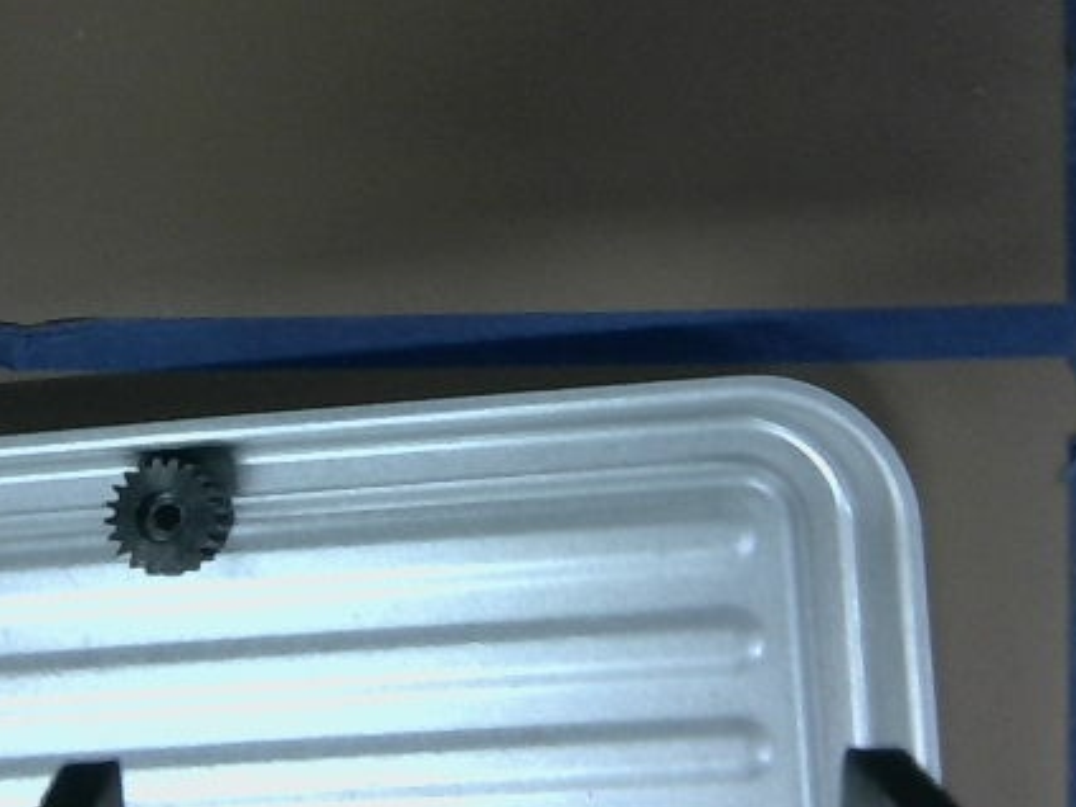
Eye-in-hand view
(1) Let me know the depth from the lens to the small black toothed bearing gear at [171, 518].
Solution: about 8.6 in
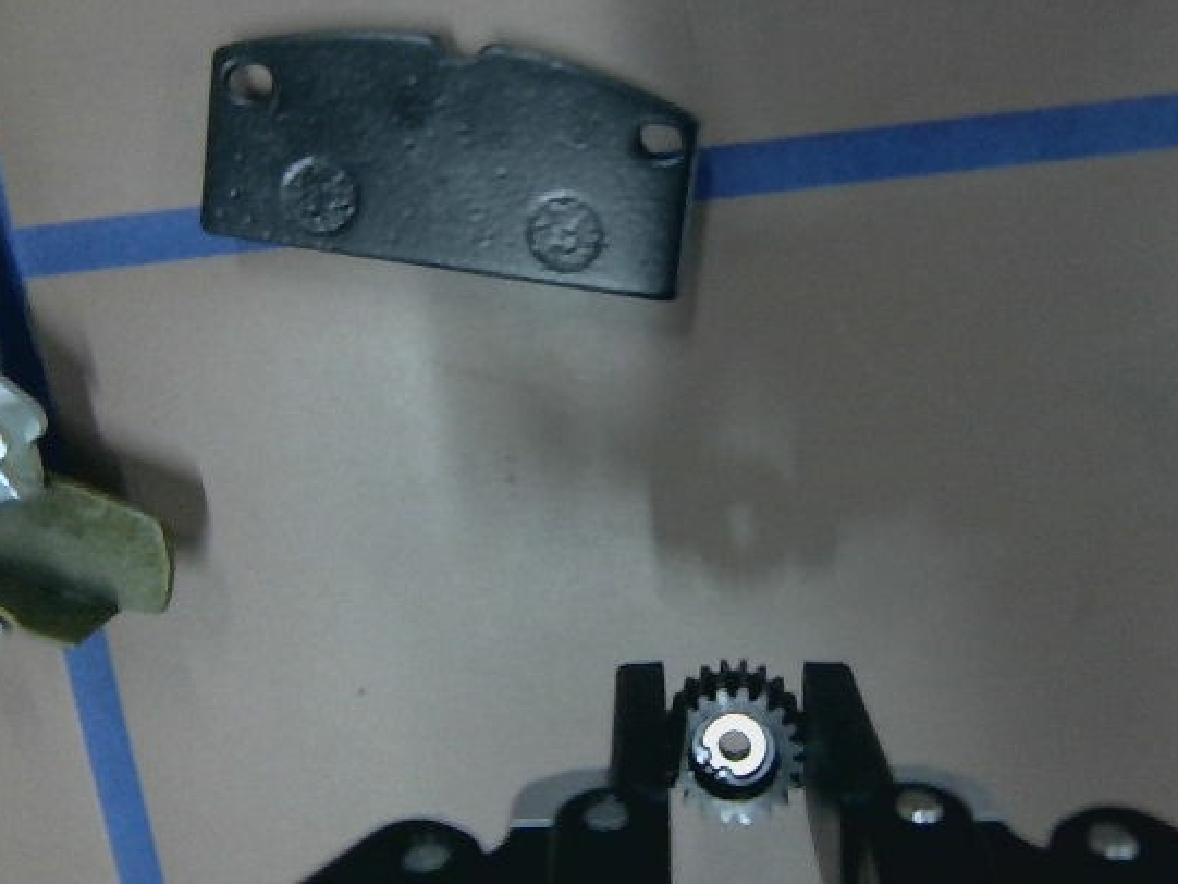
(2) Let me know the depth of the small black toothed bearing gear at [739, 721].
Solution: about 5.7 in
